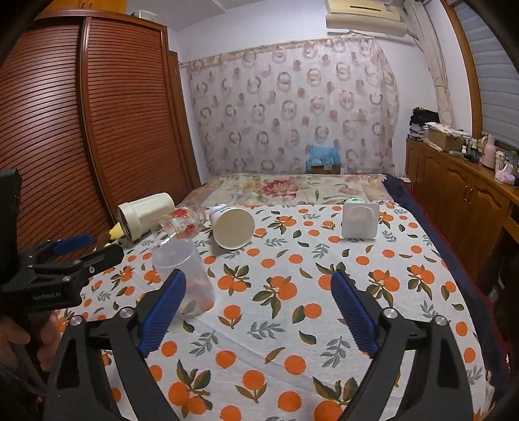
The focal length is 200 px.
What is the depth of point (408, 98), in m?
1.393
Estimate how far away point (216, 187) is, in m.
1.388
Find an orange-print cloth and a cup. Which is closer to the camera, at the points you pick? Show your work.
Orange-print cloth: pixel (272, 351), depth: about 16.8 cm
Cup: pixel (233, 225), depth: about 32.2 cm
Compare the depths: 16.8 < 32.2
Closer: orange-print cloth
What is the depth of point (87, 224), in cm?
69.5
